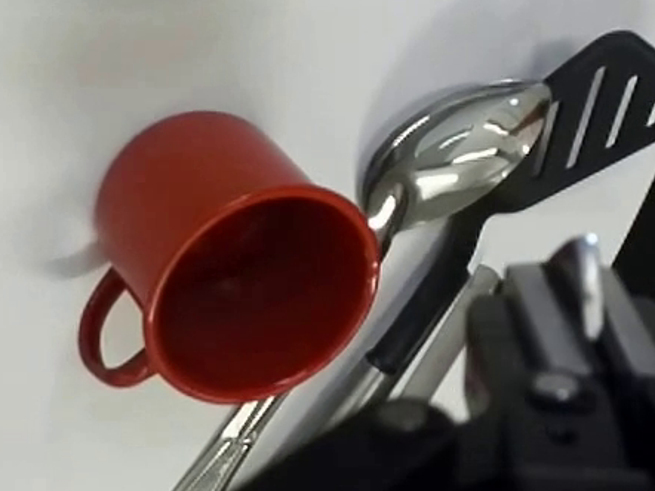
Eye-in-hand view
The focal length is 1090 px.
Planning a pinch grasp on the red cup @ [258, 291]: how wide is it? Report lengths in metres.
About 0.104 metres.
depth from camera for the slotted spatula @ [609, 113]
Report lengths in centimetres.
About 45.5 centimetres.
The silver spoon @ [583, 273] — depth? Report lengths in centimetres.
About 16.4 centimetres.
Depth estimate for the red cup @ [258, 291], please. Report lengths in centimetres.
About 41.3 centimetres.
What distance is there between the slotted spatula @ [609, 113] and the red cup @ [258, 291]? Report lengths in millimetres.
About 165 millimetres.
